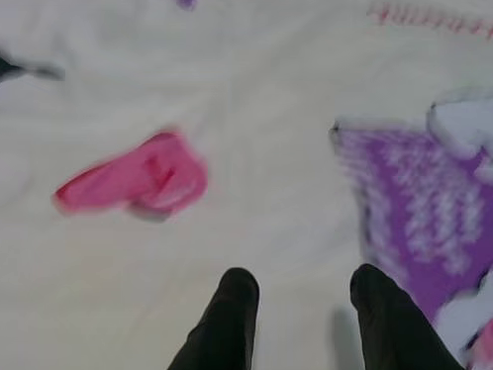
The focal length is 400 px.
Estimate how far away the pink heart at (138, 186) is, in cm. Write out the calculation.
Actual size ≈ 5.5 cm
Opposite edges: (93, 210), (197, 157)
Size in pixels = sqrt((197 - 93)^2 + (210 - 157)^2) = 117 px
Distance = focal length * actual size / size in pixels = 400 * 5.5 / 117 = 18.8 cm
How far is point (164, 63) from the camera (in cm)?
27.2
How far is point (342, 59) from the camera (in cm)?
27.5
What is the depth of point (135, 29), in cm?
30.4
